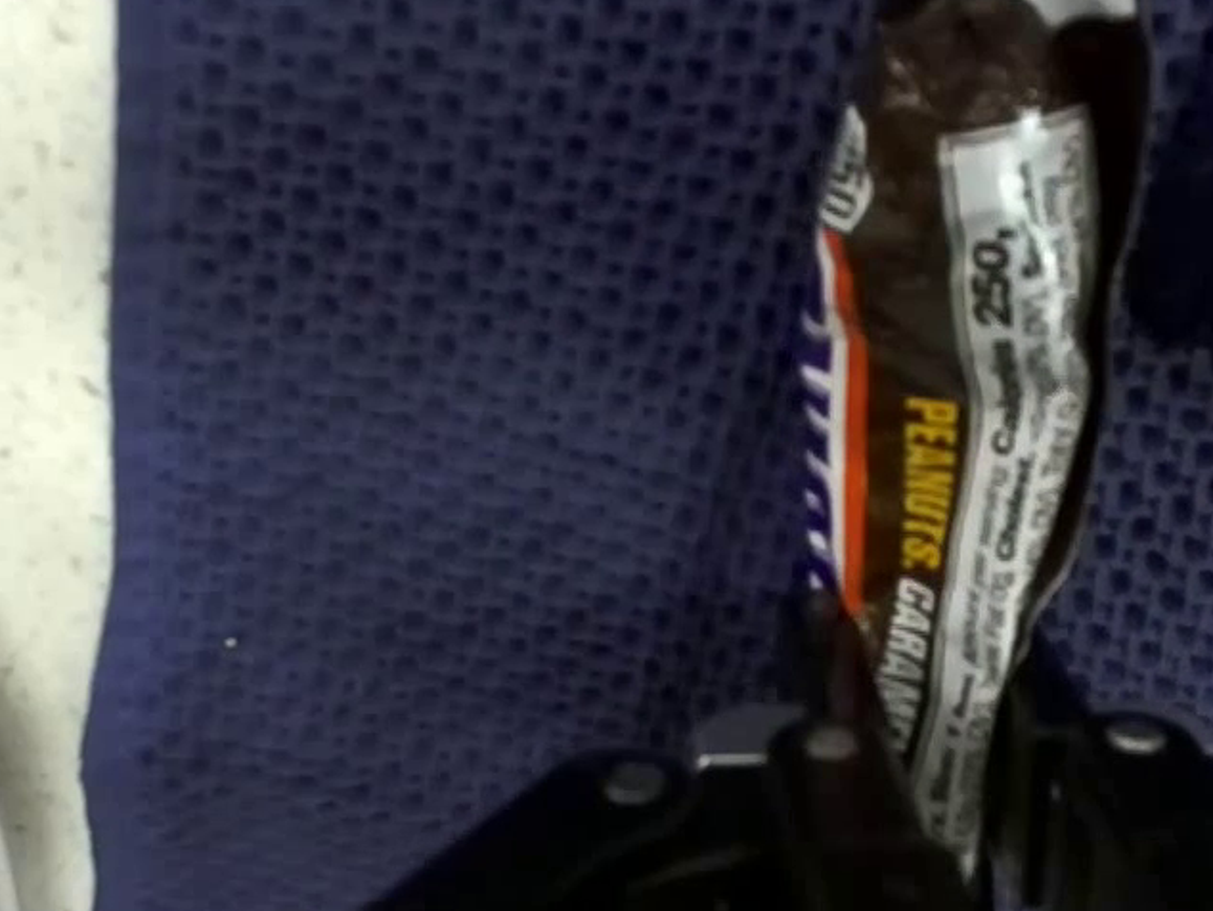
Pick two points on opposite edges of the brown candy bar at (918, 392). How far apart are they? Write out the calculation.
True size ≈ 2.9 cm
Edges: (800, 373), (1097, 422)
Size in pixels = √((1097 - 800)² + (422 - 373)²) = 301 px
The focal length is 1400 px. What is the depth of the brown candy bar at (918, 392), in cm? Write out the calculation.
Depth = focal length × true size / size in pixels = 1400 × 2.9 / 301 = 13.5 cm
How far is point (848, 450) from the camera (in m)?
0.142
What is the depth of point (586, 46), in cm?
15.7
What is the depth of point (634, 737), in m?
0.200
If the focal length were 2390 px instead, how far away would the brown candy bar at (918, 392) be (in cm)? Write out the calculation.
Depth = focal length × true size / size in pixels = 2390 × 2.9 / 301 = 23.0 cm
